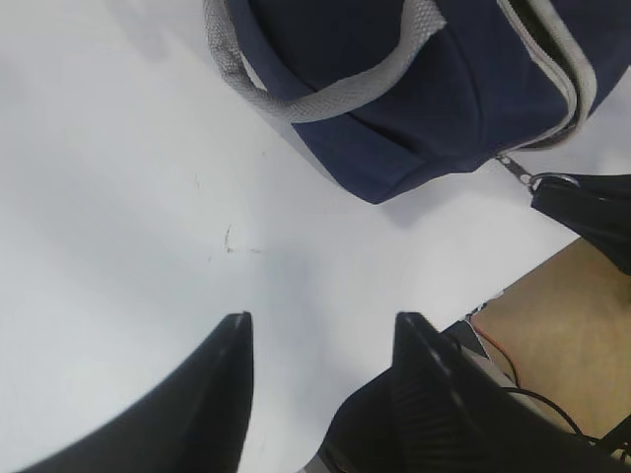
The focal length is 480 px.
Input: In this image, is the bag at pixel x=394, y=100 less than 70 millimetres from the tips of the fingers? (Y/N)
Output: N
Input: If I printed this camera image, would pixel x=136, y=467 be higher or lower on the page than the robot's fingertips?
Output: lower
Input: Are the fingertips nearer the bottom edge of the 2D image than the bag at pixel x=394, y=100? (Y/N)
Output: Y
